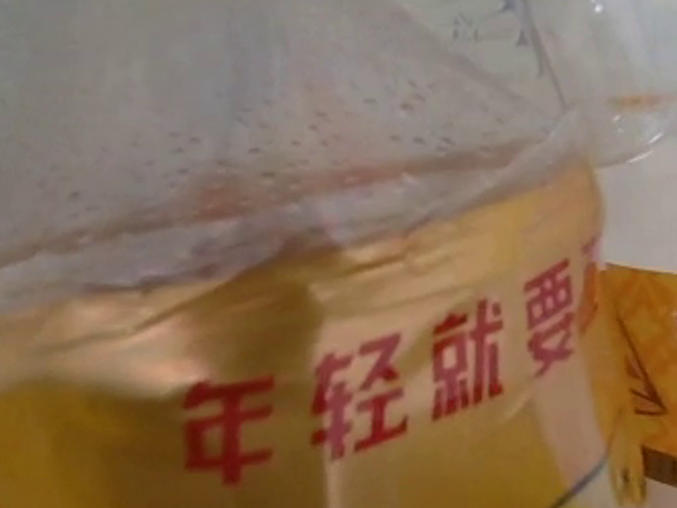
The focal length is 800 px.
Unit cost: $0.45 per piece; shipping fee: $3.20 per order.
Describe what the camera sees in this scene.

A yellow-gold package or container with red Chinese characters fills the lower part of the view. Clear, wrinkled plastic dotted with small marks or droplets covers the area above it. At the right there is more clear plastic, a pale surface and another yellow-orange patterned item.

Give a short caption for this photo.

Yellow packaging with red Chinese characters under clear plastic

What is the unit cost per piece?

$0.45 per piece

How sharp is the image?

The image is rather soft and blurry, though the large red characters can still be read.

Is the point at <673, 395> nearer the camera than the point at pixel <324, 496>, or is it the reverse?

the point at pixel <324, 496>

